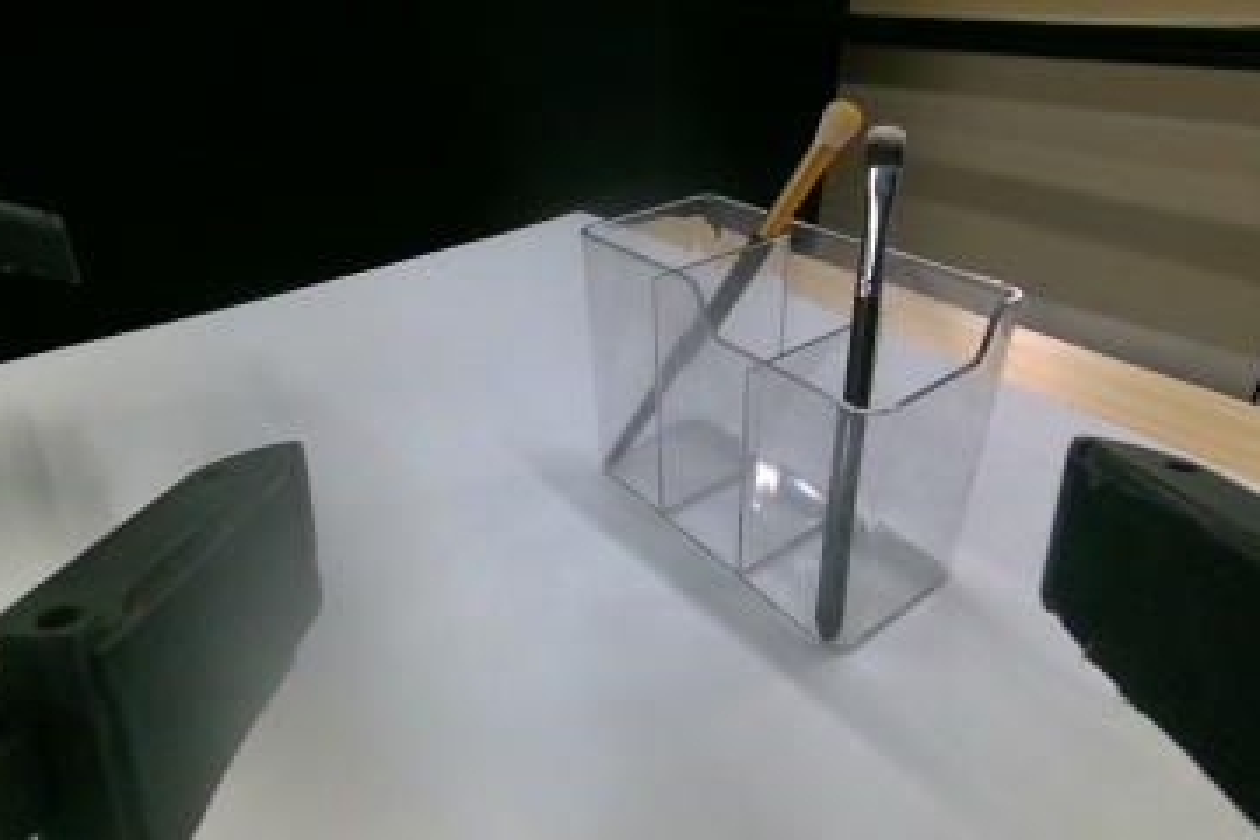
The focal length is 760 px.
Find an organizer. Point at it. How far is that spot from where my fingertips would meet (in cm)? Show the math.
Where the fingertips would meet: at (671, 462), depth ≈ 11.2 cm
Organizer: at (817, 488), depth ≈ 20.3 cm
Forward = object depth - fingertip depth = 20.3 - 11.2 = 9.1 cm
Right of the fingertips ≈ 4.6 cm
Down from the fingertips ≈ 1.2 cm
Total distance = √(forward² + right² + down²) = √(9.1² + 4.6² + 1.2²) = 10.3 cm
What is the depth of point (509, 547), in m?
0.28
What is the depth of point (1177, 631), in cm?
7.3
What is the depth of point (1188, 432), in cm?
34.4
